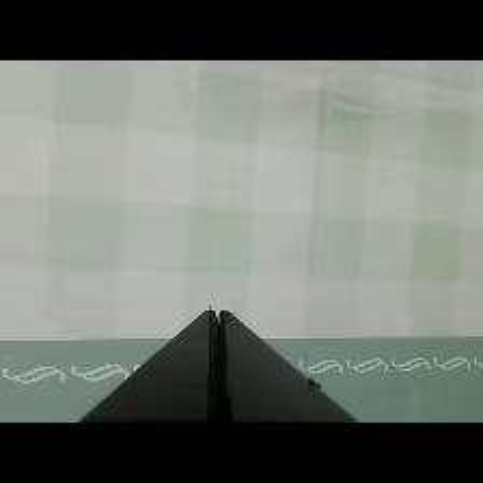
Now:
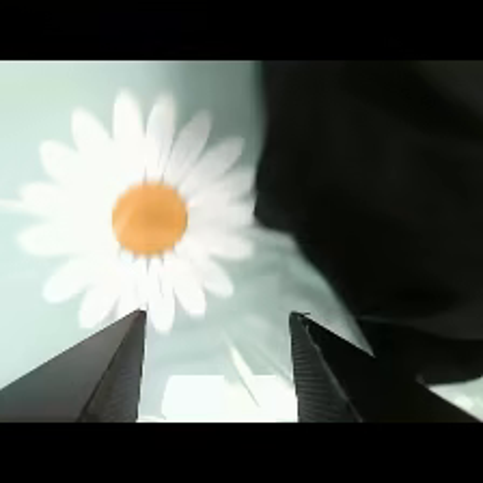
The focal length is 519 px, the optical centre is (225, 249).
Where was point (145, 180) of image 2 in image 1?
out of view
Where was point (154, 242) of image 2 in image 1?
out of view
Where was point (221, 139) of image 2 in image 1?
out of view
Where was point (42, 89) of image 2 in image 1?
out of view
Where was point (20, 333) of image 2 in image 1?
out of view
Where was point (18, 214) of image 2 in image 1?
out of view
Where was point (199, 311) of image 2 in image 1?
out of view
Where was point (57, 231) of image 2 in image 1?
out of view
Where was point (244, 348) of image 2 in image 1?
out of view
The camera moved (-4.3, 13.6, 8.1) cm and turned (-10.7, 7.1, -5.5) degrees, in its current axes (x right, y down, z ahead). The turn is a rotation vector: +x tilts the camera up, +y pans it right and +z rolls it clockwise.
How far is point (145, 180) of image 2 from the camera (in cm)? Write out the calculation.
Same point in image 1: out of view, so can't triangulate
Depth ≈ 24.3 cm
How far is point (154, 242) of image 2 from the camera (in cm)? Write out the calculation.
Same point in image 1: out of view, so can't triangulate
Depth ≈ 25.2 cm
